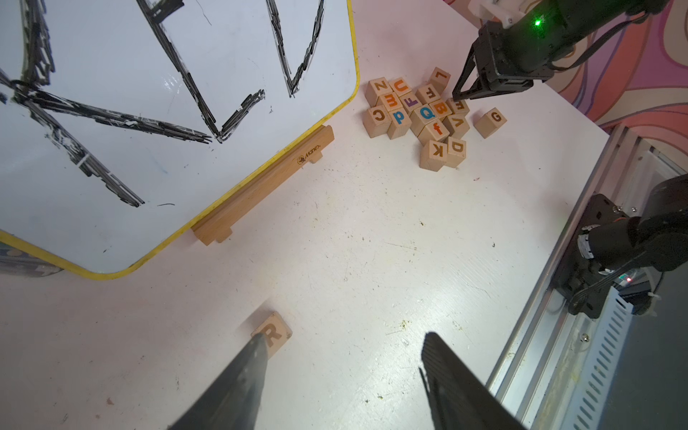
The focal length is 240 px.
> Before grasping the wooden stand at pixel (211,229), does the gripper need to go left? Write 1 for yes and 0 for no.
1
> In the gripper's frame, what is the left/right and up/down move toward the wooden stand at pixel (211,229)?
Left by 5.3 in, down by 1.5 in.
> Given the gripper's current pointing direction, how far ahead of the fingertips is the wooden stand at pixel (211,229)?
About 5.8 in.
